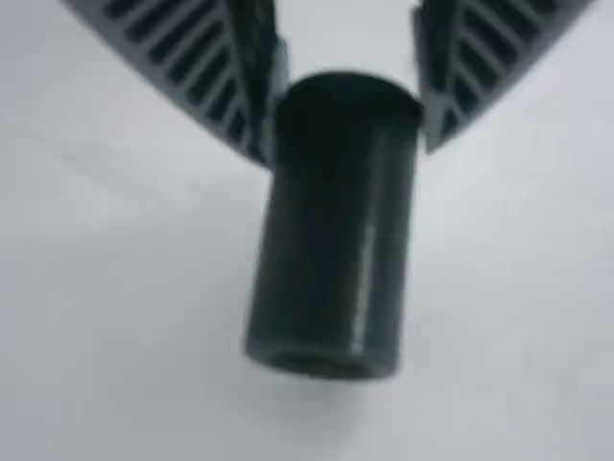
**Question:** Estimate, in the real 3D scene, the distance from point 504,43 to point 254,58. Use m.
**Answer:** 0.048

**Question:** Camera distance of point 504,43, in m?
**Answer:** 0.078

**Question:** Looking at this photo, what's the depth of point 165,62, in m?
**Answer:** 0.077

**Question:** How far off is point 254,58 from whoever took this picture, in m?
**Answer:** 0.092

**Question:** Give the 3D distance separating point 165,62 and point 276,89. Use m.
**Answer:** 0.031

